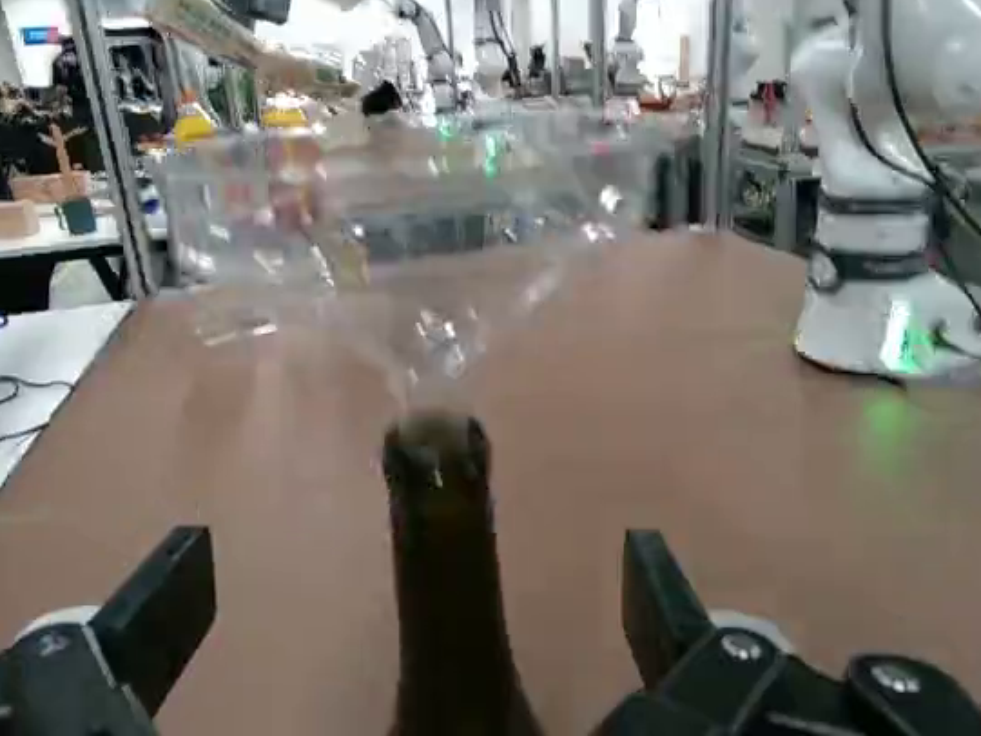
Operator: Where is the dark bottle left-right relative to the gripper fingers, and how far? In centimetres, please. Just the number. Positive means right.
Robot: 0.8
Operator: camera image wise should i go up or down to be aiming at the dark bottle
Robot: down
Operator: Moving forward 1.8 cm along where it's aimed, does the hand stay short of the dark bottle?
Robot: yes
